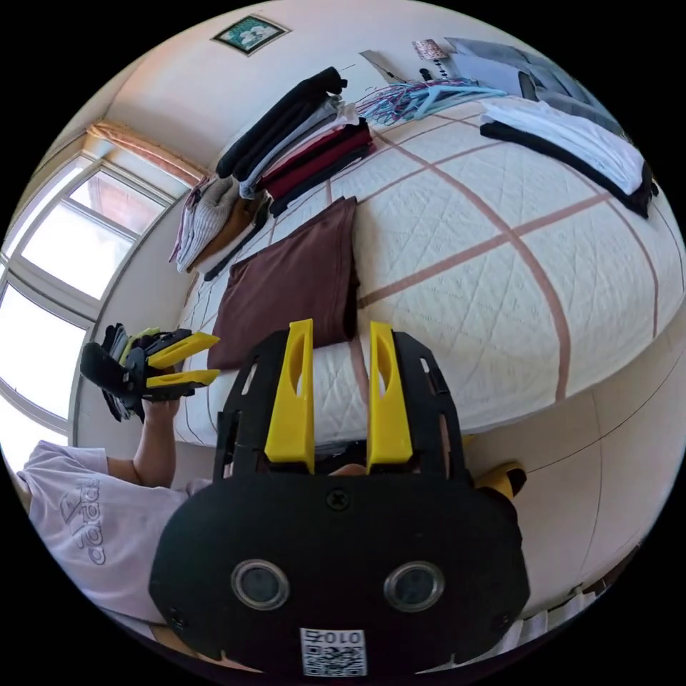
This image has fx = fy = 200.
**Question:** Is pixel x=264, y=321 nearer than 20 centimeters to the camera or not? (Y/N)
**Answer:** N.

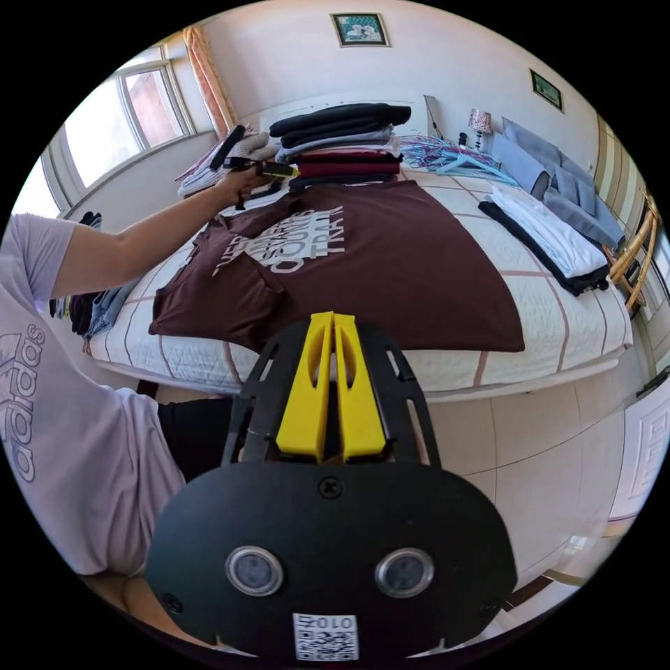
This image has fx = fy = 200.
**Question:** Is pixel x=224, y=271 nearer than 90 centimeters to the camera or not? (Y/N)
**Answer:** Y.

